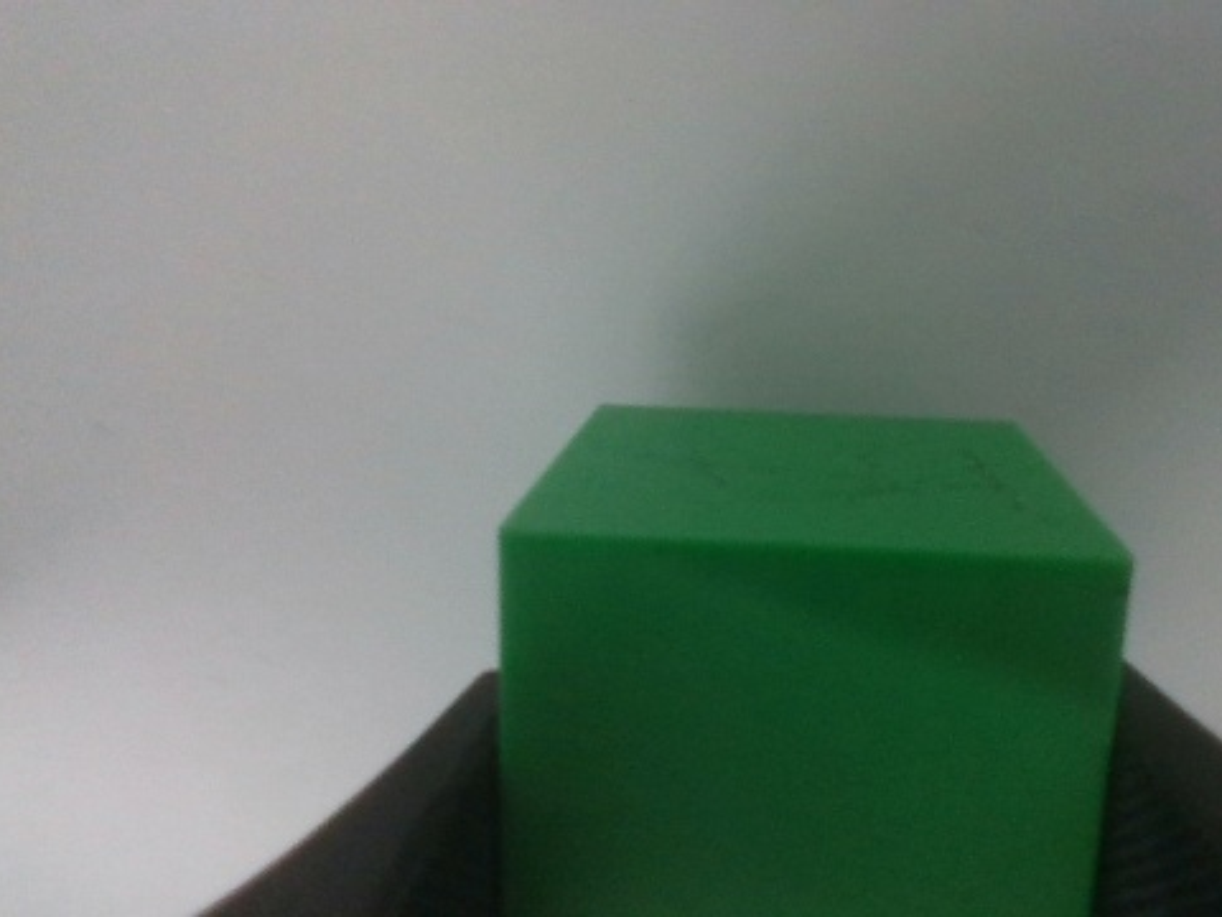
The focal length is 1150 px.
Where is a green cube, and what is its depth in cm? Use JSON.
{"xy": [815, 594], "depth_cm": 9.6}
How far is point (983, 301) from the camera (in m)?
0.15
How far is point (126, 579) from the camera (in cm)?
16.3
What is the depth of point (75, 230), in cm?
14.8
